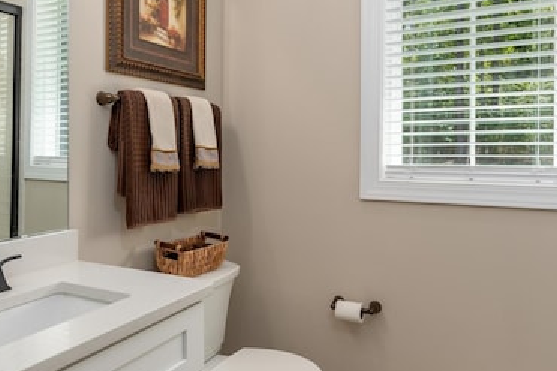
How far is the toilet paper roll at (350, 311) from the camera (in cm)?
182.3
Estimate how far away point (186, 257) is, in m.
1.713
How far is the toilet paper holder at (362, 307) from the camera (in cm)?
183.6
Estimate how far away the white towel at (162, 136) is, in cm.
165.6
